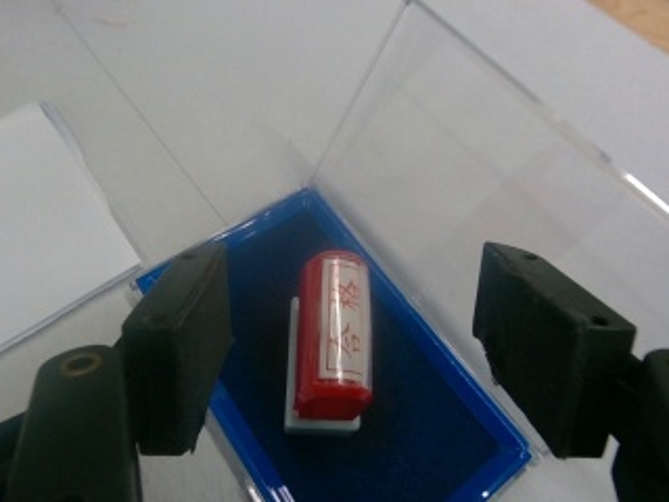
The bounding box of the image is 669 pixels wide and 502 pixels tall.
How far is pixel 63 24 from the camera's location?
252 mm

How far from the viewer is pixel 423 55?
10.78 inches

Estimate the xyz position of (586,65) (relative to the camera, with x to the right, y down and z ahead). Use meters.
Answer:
(0.156, -0.115, 0.288)

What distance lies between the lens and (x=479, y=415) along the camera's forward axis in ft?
0.530

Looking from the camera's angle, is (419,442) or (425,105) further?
(425,105)

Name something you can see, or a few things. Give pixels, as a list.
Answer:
- red cylindrical stamp (337, 333)
- clear lid (446, 195)

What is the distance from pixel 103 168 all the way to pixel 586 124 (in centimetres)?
25.9

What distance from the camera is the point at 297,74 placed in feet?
0.831

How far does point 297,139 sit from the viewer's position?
23.1 centimetres

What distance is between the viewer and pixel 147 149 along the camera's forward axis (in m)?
0.217

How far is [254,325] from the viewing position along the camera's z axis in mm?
167

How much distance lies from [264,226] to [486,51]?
19.2 cm

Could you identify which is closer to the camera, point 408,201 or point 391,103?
point 408,201

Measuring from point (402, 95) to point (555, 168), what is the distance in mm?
90

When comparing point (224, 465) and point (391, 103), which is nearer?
point (224, 465)

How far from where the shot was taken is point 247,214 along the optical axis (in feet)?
0.678

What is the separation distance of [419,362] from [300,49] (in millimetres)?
192

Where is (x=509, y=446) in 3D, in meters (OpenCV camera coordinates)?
(0.059, 0.067, 0.158)
